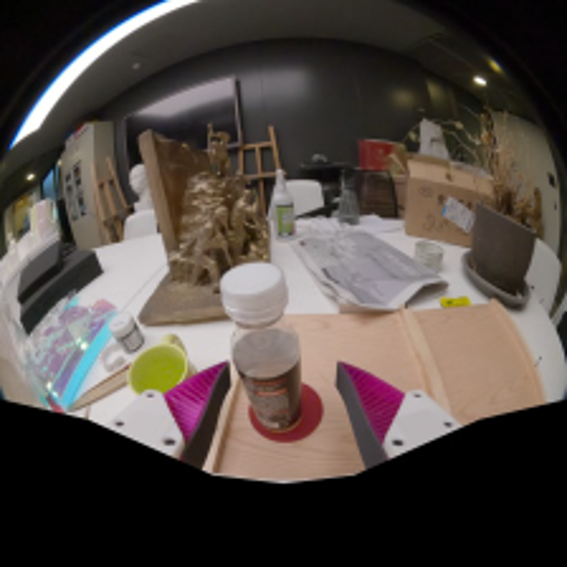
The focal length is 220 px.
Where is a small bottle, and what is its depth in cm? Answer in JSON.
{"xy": [267, 358], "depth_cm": 13.9}
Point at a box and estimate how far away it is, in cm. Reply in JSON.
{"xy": [431, 180], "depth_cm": 55.4}
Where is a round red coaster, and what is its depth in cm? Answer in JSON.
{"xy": [312, 406], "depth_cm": 23.6}
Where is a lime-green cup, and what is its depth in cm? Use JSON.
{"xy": [163, 365], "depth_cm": 22.7}
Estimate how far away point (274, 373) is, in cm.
14.5
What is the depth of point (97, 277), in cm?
64.9
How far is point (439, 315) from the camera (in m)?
0.343
